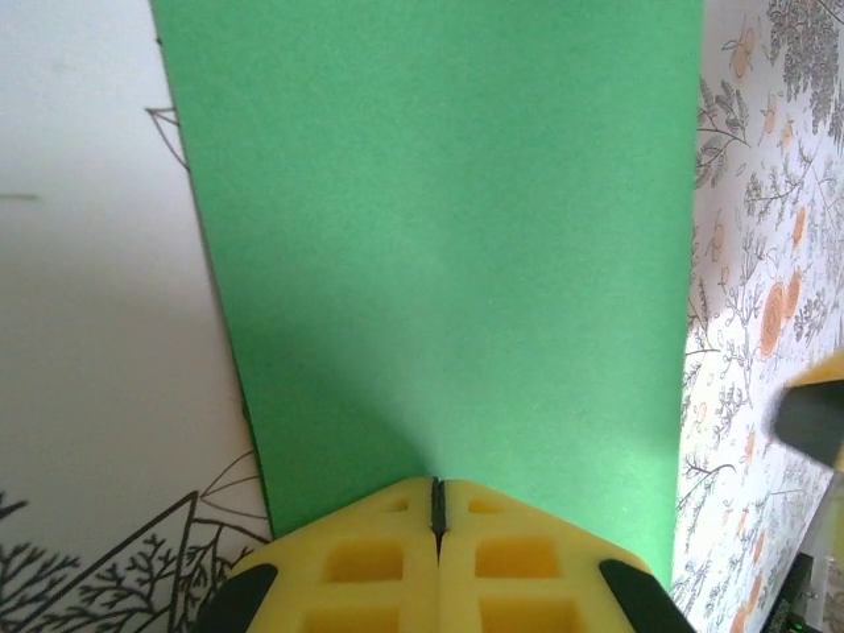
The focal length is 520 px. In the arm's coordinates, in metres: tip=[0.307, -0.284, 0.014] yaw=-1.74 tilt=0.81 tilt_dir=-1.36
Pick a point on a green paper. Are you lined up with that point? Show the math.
Green paper: pixel (447, 238)
Spot straight below the gripper: (428, 501)
Offset right in the picture ~ 0.004 m
Offset up in the picture ~ 0.048 m
Picture right, in the arm's axes = (cos(yaw), sin(yaw)) = (cos(-1.74), sin(-1.74)) = (-0.168, -0.986)
Picture up, in the arm's axes = (-sin(yaw), cos(yaw)) = (0.986, -0.168)
Move = offset right * picture right + offset up * picture up = 0.004 * (-0.168, -0.986) + 0.048 * (0.986, -0.168) = (0.047, -0.012) m
Target = tip + move = (0.307, -0.284) + (0.047, -0.012) = (0.354, -0.296) m
Distance to move = sqrt(0.047**2 + (-0.012)**2) = 0.049 m
Lined up (within 0.02 m)? 0.049 >= 0.02, so no
